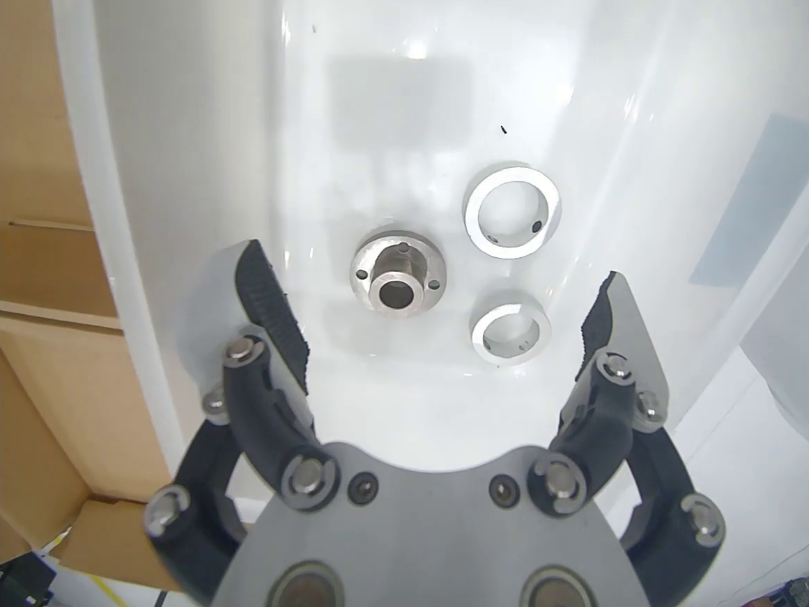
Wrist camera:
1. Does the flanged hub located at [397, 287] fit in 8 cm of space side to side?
Yes.
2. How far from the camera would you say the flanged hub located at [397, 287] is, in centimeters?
18.5 cm.
